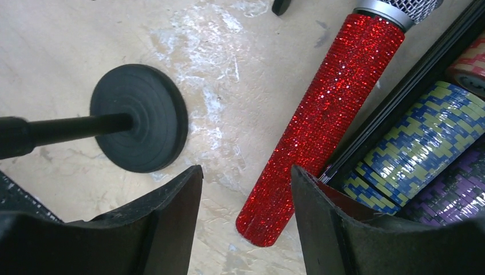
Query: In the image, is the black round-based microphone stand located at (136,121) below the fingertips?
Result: No.
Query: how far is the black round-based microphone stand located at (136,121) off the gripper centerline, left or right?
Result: Left: 10.4 centimeters.
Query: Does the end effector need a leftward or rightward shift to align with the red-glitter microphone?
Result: Right.
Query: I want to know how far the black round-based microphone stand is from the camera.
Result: About 23.8 centimeters.
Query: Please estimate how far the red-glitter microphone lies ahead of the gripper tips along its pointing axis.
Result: About 6.3 centimeters.
